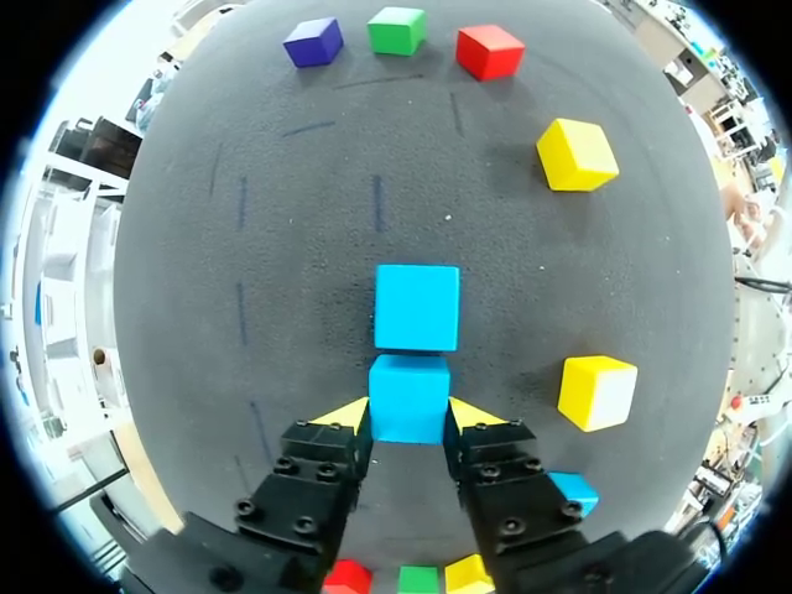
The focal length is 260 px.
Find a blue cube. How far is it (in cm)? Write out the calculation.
Pixel: (408, 399)
Endpoints: (369, 397), (447, 401)
Size in pixels = √((447 - 369)² + (401 - 397)²) = 78 px
Actual size ≈ 3.0 cm
Depth = focal length × actual size / size in pixels = 260 × 3.0 / 78 = 10.0 cm
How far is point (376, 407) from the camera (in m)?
0.096
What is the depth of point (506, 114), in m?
0.117
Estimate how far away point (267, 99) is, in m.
0.125
